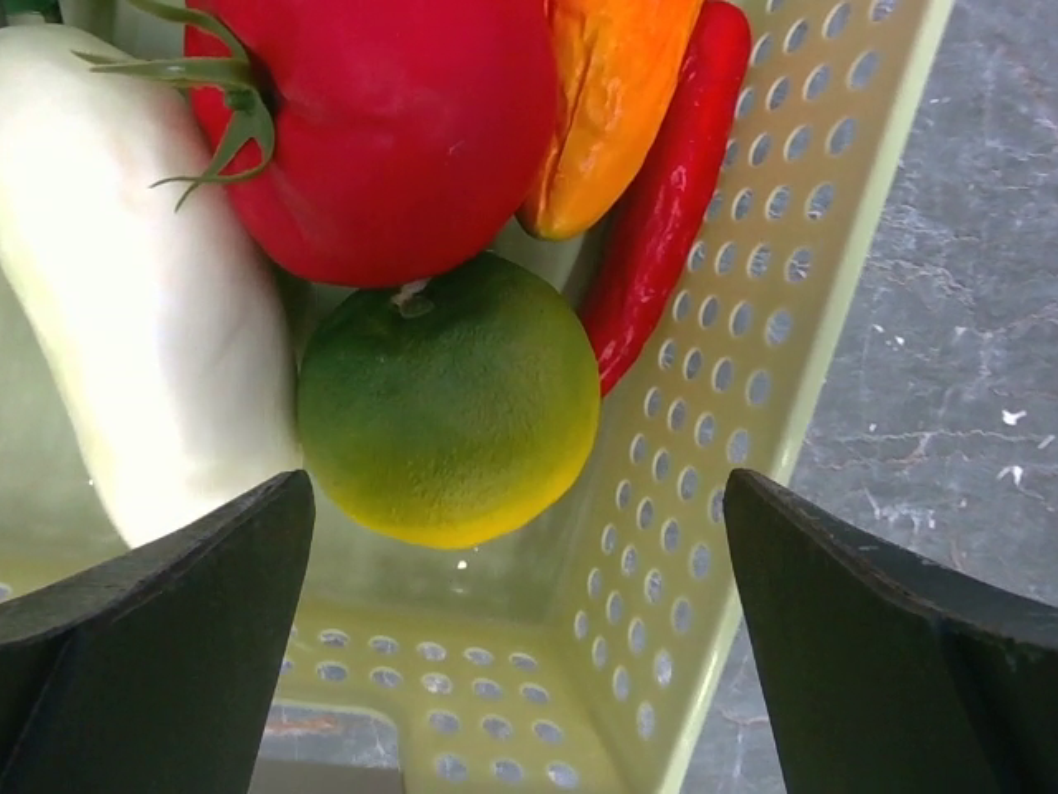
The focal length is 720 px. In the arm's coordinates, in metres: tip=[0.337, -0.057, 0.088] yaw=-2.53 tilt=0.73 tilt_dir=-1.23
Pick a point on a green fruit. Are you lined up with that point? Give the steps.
Green fruit: pixel (450, 371)
Spot straight below the gripper: (511, 479)
Offset right in the picture ~ -0.013 m
Offset up in the picture ~ 0.024 m
Picture right, in the arm's axes = (cos(yaw), sin(yaw)) = (cos(-2.53), sin(-2.53)) = (-0.819, -0.574)
Picture up, in the arm's axes = (-sin(yaw), cos(yaw)) = (0.574, -0.819)
Move = offset right * picture right + offset up * picture up = -0.013 * (-0.819, -0.574) + 0.024 * (0.574, -0.819) = (0.024, -0.012) m
Target = tip + move = (0.337, -0.057) + (0.024, -0.012) = (0.361, -0.069) m
Distance to move = sqrt(0.024**2 + (-0.012)**2) = 0.027 m
Lined up (within 0.02 m)? 0.027 >= 0.02, so no
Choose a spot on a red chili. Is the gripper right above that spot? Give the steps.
Red chili: pixel (658, 214)
Spot straight below the gripper: (511, 479)
Offset right in the picture ~ 0.050 m
Offset up in the picture ~ 0.059 m
Picture right, in the arm's axes = (cos(yaw), sin(yaw)) = (cos(-2.53), sin(-2.53)) = (-0.819, -0.574)
Picture up, in the arm's axes = (-sin(yaw), cos(yaw)) = (0.574, -0.819)
Move = offset right * picture right + offset up * picture up = 0.050 * (-0.819, -0.574) + 0.059 * (0.574, -0.819) = (-0.007, -0.077) m
Target = tip + move = (0.337, -0.057) + (-0.007, -0.077) = (0.330, -0.134) m
Distance to move = sqrt((-0.007)**2 + (-0.077)**2) = 0.077 m
Lined up (within 0.02 m)? 0.077 >= 0.02, so no
